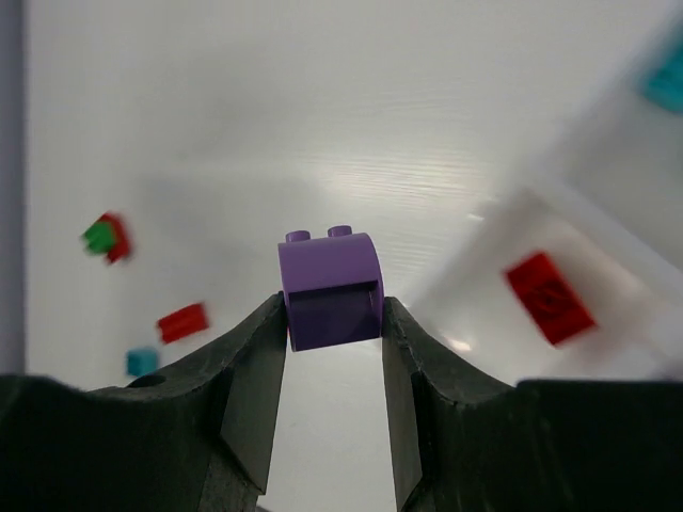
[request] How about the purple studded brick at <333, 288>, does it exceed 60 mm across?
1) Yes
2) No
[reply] 2
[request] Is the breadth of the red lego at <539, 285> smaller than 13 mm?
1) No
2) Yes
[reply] 1
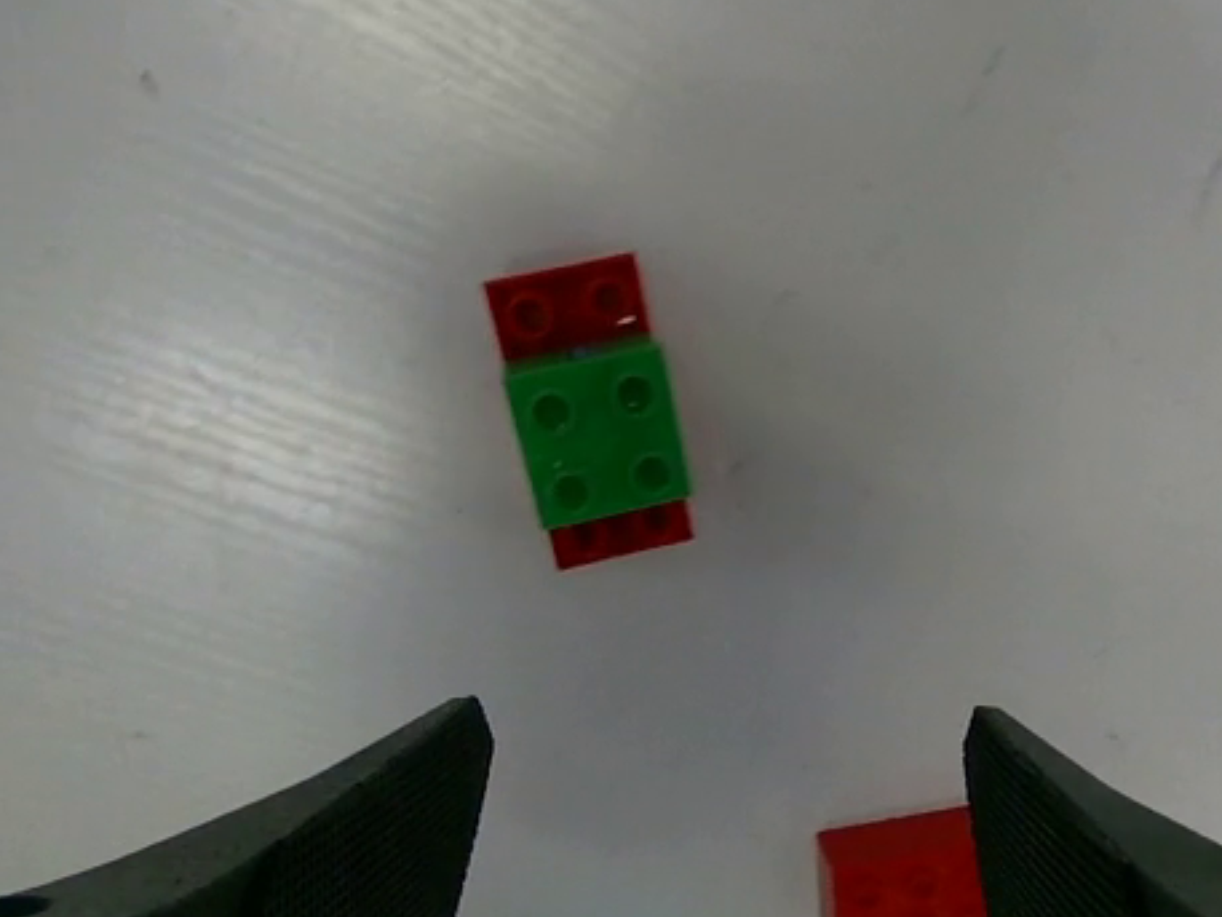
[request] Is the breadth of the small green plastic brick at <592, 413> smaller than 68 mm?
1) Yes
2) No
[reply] 1
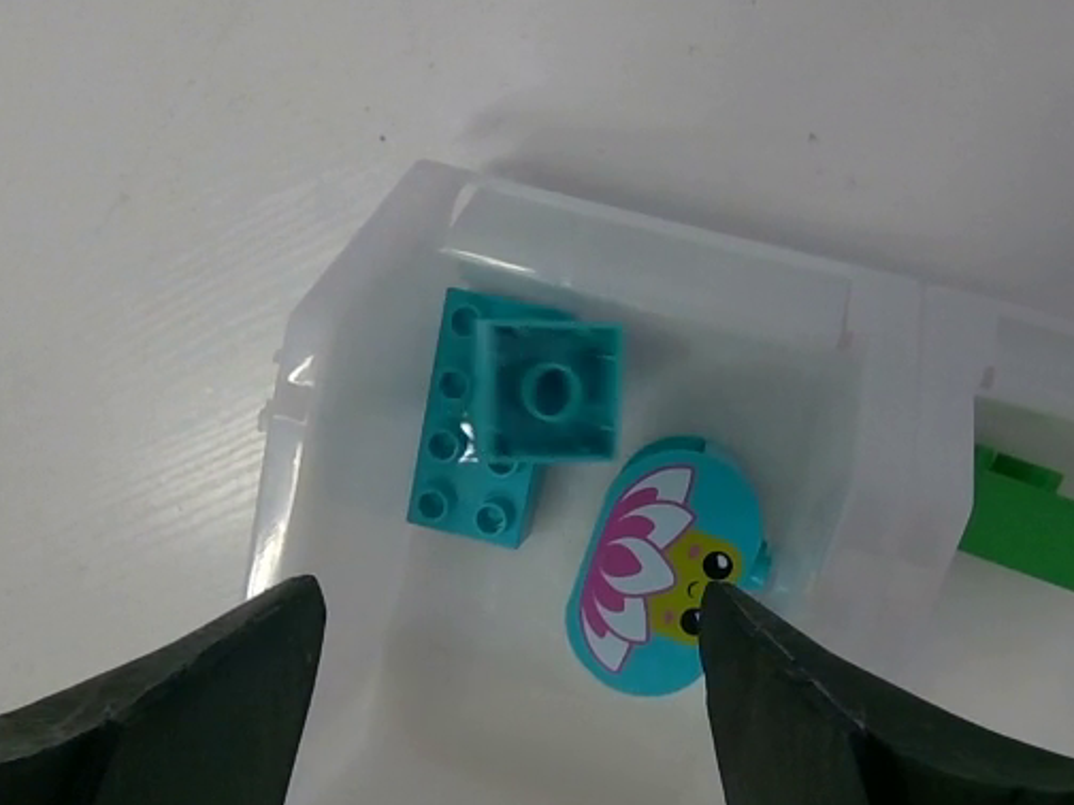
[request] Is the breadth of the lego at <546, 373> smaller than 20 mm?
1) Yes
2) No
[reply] 2
